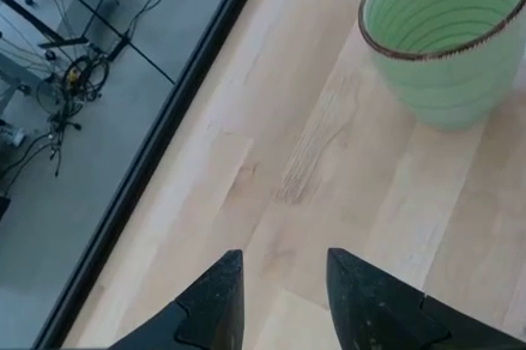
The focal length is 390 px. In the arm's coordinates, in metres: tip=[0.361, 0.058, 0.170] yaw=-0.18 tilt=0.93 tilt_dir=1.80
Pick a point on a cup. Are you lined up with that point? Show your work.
Cup: at (443, 22)
Where the gripper would land if it went straight down: (393, 335)
Offset right in the picture ≈ 0.073 m
Offset up in the picture ≈ 0.179 m
Picture right, in the arm's axes = (cos(yaw), sin(yaw)) = (cos(-0.18), sin(-0.18)) = (0.984, -0.179)
Picture up, in the arm's axes = (-sin(yaw), cos(yaw)) = (0.179, 0.984)
Move = offset right * picture right + offset up * picture up = 0.073 * (0.984, -0.179) + 0.179 * (0.179, 0.984) = (0.104, 0.163) m
Target = tip + move = (0.361, 0.058) + (0.104, 0.163) = (0.465, 0.221) m
Length of the move = sqrt(0.104^2 + 0.163^2) = 0.193 m
Lined up (within 0.02 m)? 0.193 >= 0.02, so no
